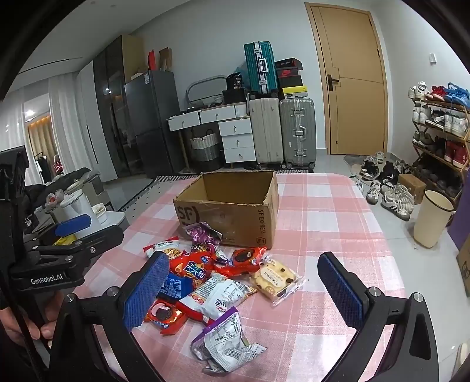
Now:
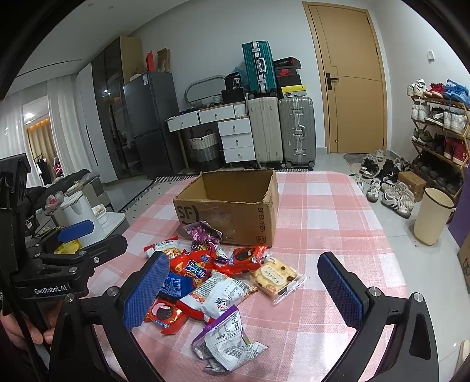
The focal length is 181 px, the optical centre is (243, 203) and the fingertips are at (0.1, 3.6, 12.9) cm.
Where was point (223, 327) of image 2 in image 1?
[222, 329]
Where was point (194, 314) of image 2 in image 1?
[193, 315]
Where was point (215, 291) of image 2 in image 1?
[215, 292]
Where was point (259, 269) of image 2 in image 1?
[259, 271]
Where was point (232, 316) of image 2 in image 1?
[231, 318]
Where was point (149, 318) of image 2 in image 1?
[149, 318]
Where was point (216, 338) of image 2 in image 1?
[215, 339]
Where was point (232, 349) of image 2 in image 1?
[232, 350]
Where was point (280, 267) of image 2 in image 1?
[280, 269]
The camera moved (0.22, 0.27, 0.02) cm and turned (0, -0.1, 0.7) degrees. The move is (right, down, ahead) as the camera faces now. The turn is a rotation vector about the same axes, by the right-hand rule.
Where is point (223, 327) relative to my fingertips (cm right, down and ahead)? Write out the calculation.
In image 1: (222, 329)
Lens distortion: too large to triangulate
Estimated depth ≈ 18.9 cm
Right of the camera ≈ -2.6 cm
Down from the camera ≈ 15.8 cm
From the fingertips = (right, down, depth) − fingertips = (-2.6, 15.8, 18.9) − (0.1, 3.6, 12.9) = (-2.7, 12.2, 6.0) cm
Between the fingers? no
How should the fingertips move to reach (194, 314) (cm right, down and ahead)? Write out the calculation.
In image 1: (193, 315)
Lens distortion: too large to triangulate
Estimated depth ≈ 23.8 cm
Right of the camera ≈ -7.8 cm
Down from the camera ≈ 17.6 cm
From the fingertips = (right, down, depth) − fingertips = (-7.8, 17.6, 23.8) − (0.1, 3.6, 12.9) = (-7.9, 14.0, 10.9) cm
Between the fingers? no
